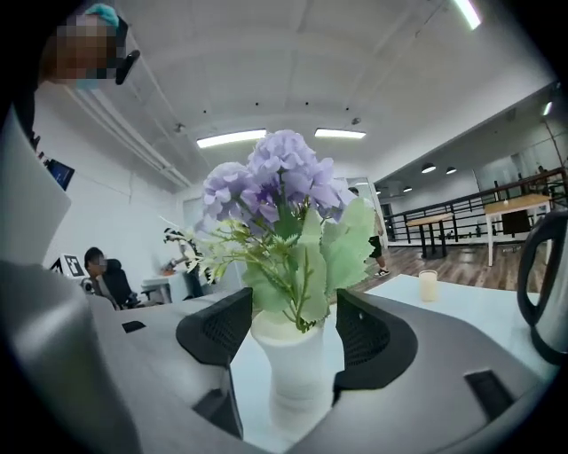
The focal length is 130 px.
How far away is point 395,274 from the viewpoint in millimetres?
1865

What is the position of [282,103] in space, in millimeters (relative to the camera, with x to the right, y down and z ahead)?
(-155, -2562, 2211)

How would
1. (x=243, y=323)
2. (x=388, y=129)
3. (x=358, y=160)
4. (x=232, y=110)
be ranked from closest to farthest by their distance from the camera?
(x=243, y=323) → (x=232, y=110) → (x=388, y=129) → (x=358, y=160)

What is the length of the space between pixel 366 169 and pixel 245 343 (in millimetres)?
4813

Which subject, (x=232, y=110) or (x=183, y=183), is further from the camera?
(x=183, y=183)

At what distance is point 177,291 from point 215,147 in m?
3.066

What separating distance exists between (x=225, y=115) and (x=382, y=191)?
4969mm

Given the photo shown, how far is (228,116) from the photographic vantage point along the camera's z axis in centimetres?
219.7

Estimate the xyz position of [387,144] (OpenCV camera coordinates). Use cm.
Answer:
(264.4, -224.0, 283.7)

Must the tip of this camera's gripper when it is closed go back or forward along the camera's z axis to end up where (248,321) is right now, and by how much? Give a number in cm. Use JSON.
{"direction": "back", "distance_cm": 2.3}

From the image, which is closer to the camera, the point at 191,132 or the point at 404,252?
the point at 191,132

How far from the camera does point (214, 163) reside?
116.28 inches

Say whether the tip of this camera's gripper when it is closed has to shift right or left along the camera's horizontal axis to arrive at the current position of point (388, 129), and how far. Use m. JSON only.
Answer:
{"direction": "right", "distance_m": 2.553}

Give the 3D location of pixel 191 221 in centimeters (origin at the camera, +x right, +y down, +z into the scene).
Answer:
(-242.8, -12.3, 286.4)

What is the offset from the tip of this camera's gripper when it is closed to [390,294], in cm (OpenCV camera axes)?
(34.5, 18.0, 25.7)

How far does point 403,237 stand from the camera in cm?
324.2

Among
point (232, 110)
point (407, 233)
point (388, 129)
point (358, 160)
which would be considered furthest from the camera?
point (358, 160)

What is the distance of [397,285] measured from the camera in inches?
15.95

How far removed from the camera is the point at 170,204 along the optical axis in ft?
8.800

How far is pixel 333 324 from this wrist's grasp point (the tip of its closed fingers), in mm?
320

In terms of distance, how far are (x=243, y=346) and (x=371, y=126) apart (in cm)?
456.4

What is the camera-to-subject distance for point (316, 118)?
8.706 feet

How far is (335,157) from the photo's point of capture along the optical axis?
3.734 m

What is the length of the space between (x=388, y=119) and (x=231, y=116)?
3.717 metres

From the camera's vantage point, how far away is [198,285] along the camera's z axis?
209.8 cm

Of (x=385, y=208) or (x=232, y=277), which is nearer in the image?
(x=232, y=277)

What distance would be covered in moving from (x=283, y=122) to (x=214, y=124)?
1.539m
